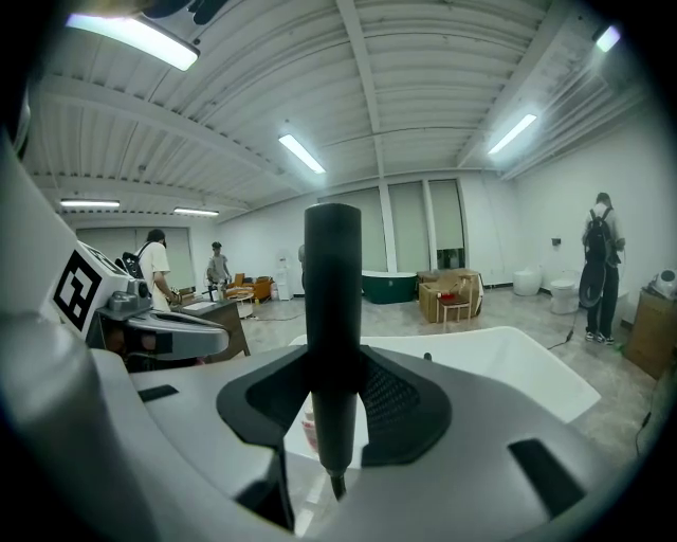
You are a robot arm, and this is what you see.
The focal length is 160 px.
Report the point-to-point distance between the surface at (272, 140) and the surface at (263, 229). Approx. 3.03 m
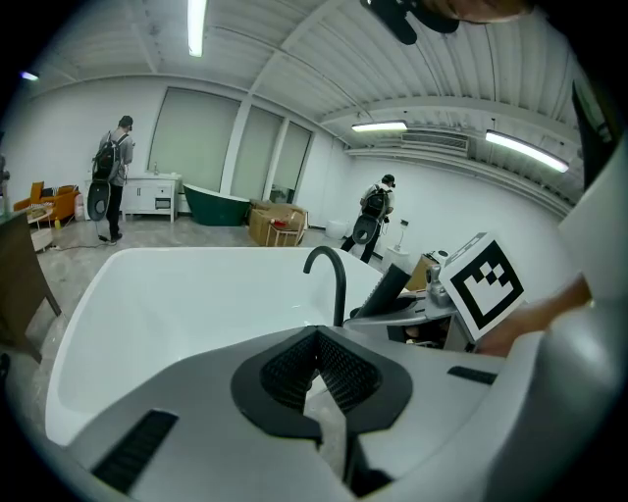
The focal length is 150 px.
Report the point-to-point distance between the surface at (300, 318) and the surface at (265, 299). Approx. 0.33 m
